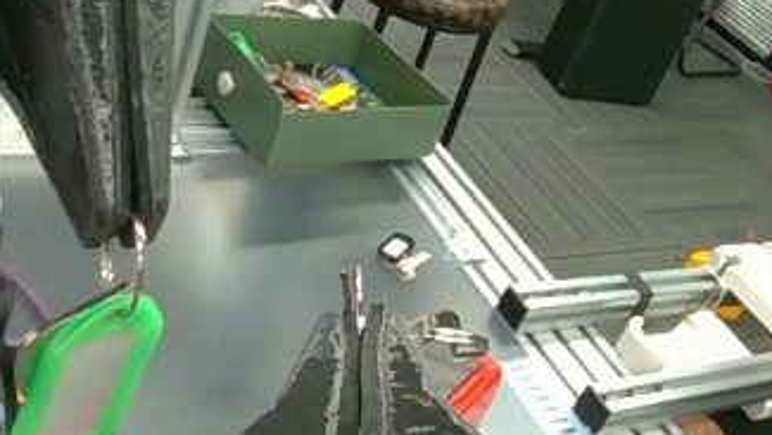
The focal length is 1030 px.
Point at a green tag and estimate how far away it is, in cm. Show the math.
Position in the image: (81, 364)
Edges: (20, 364), (122, 415)
Apparent size = √((122 − 20)² + (415 − 364)²) = 114 px
Physical size ≈ 1.9 cm
Depth = focal length × physical size / apparent size = 1030 × 1.9 / 114 = 17.2 cm
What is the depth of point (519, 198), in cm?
263.9
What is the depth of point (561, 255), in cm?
247.0
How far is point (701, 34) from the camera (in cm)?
413.9
